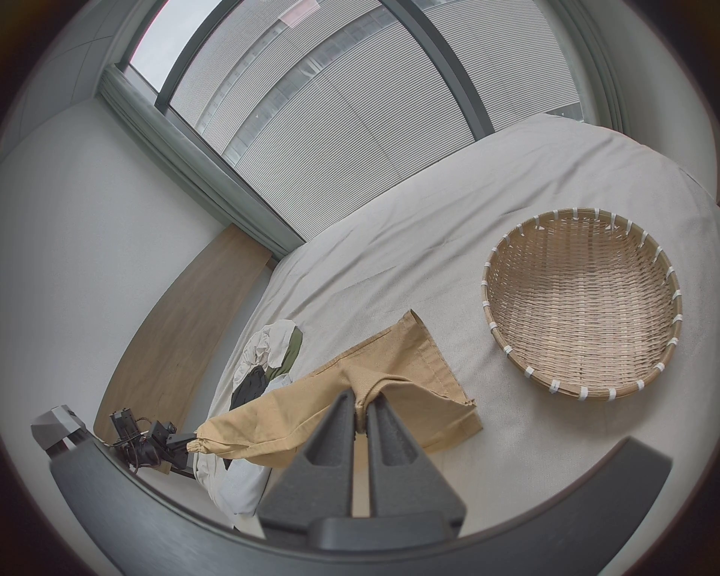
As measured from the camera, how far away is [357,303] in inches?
20.29

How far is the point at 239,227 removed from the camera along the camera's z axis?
4.044 feet

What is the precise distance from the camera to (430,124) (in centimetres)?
82.8

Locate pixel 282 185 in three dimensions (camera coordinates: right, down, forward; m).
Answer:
(-0.511, -0.693, 1.160)

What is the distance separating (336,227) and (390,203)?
0.38 meters

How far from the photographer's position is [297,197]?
1.21 m

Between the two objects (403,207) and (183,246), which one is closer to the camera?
(403,207)

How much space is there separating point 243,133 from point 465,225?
4.565 feet

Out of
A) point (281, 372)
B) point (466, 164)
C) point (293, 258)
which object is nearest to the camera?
point (281, 372)

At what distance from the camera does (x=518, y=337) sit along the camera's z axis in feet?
0.70

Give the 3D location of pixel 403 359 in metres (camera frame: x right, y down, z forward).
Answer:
(0.078, 0.122, 0.319)

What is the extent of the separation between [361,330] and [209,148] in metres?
1.58

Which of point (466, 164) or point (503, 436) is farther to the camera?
point (466, 164)

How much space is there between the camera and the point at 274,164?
41.91 inches

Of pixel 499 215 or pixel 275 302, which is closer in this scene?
pixel 499 215

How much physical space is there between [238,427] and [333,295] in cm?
47.0

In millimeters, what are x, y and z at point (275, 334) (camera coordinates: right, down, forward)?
(-278, 152, 612)

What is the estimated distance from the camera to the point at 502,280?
25.1 centimetres

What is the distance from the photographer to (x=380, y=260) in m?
0.58

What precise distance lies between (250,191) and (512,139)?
1.52 meters

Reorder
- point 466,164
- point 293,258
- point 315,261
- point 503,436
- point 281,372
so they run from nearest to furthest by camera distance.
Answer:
1. point 503,436
2. point 281,372
3. point 466,164
4. point 315,261
5. point 293,258

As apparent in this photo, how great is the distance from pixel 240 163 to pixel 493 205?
1.47m

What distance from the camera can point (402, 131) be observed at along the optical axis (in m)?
0.88
